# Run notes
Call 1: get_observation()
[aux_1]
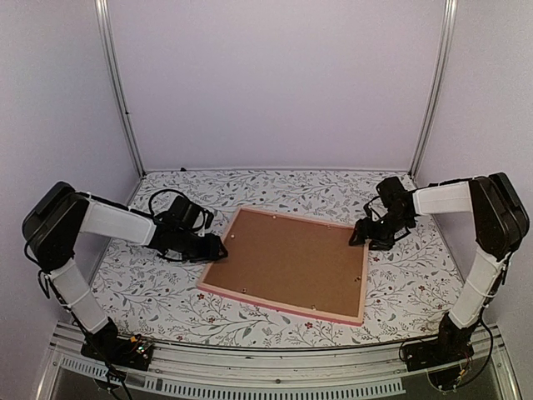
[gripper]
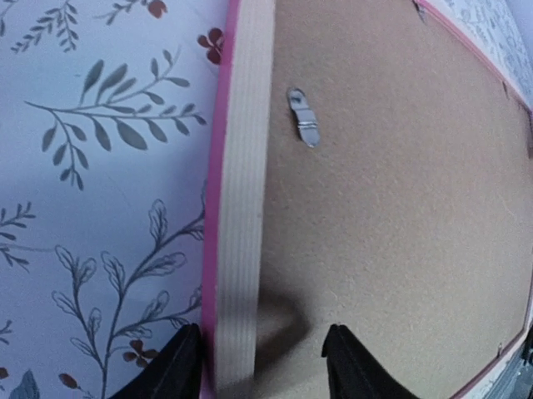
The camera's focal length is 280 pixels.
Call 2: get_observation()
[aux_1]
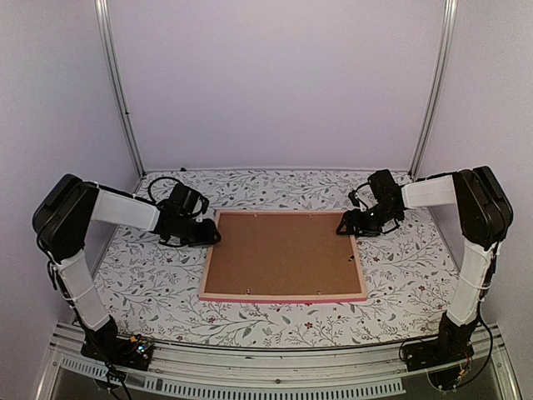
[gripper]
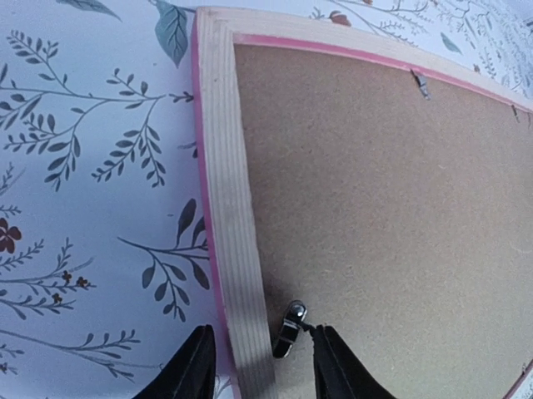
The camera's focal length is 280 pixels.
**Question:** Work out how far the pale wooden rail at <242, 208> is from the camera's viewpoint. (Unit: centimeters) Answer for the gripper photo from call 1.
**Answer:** The depth is 9.8cm.

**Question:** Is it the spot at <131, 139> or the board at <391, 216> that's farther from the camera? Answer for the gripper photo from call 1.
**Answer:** The board at <391, 216> is farther.

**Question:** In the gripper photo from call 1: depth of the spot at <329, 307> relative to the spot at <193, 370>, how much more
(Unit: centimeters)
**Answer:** Depth difference is 3.5cm.

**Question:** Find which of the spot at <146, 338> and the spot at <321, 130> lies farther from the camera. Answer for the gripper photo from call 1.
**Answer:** The spot at <321, 130> is further.

